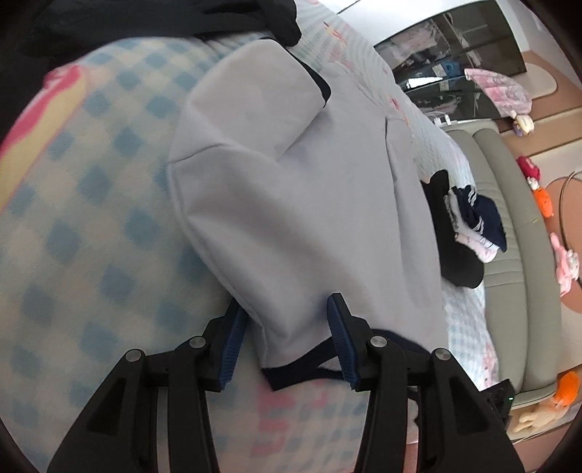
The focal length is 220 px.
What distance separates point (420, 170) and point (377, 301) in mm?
556

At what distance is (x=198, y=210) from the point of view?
8.8 cm

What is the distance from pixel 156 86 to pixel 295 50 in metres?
0.277

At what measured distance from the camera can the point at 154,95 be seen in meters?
0.088

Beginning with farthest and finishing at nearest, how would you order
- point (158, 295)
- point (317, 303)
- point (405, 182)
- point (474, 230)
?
point (474, 230) → point (405, 182) → point (317, 303) → point (158, 295)

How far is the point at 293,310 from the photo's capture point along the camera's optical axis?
104 mm

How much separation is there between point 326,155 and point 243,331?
0.480ft

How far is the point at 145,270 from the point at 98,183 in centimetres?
4.3

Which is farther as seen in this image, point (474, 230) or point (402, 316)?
point (474, 230)

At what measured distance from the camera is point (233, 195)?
0.091 metres

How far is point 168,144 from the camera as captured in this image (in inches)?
3.70

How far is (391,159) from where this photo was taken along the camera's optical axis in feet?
0.895

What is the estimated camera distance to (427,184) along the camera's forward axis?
43.0cm

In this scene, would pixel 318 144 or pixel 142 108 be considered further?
pixel 318 144

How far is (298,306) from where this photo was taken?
0.349ft

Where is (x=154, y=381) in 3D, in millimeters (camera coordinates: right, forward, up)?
(-46, 57, -49)

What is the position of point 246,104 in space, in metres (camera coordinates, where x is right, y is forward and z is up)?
(-0.022, 0.110, 0.078)
